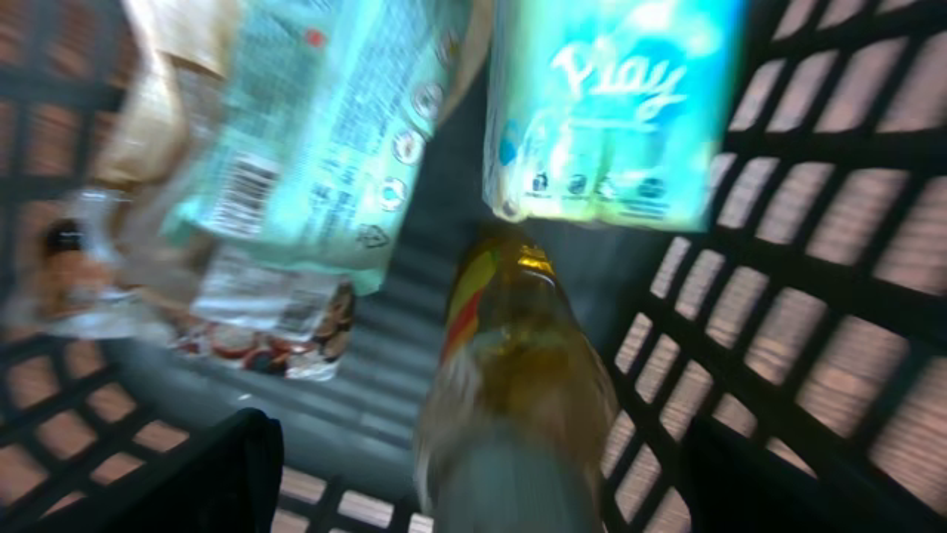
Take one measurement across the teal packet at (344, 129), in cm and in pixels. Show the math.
True size: about 6.7 cm
Opposite edges: (226, 88), (422, 156)
Size in pixels = sqrt((422 - 226)^2 + (156 - 88)^2) = 207 px
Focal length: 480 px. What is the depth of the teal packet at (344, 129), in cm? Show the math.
Depth = focal length * true size / size in pixels = 480 * 6.7 / 207 = 15.5 cm
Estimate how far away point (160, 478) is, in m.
0.065
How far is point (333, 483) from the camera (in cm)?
23.8
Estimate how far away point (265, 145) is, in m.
0.157
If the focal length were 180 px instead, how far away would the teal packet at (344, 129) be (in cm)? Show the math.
Depth = focal length * true size / size in pixels = 180 * 6.7 / 207 = 5.8 cm
